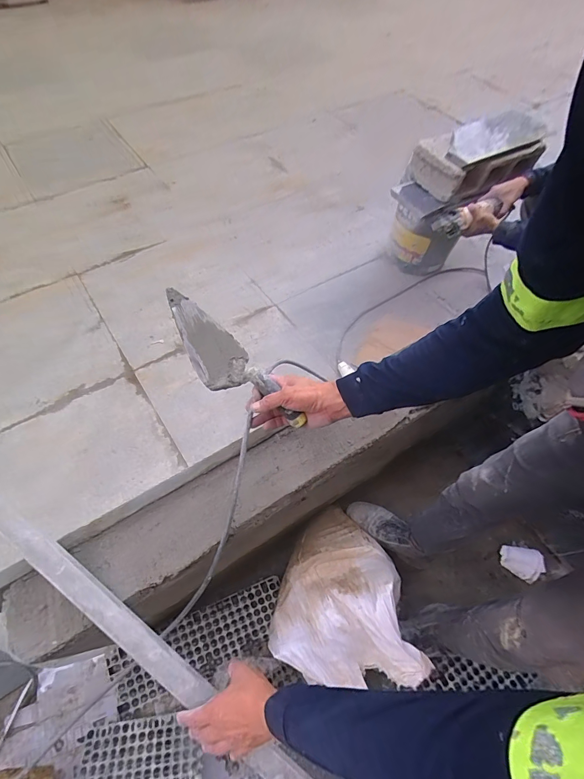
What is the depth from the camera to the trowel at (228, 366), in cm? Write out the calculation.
Edges: (166, 289), (295, 427)
Real size parallel to the image plane ≈ 32.4 cm
Apparent size = √((295 − 166)² + (427 − 289)²) = 189 px
Focal length ≈ 350 px
Depth = focal length × real size / apparent size = 350 × 32.4 / 189 = 60.0 cm
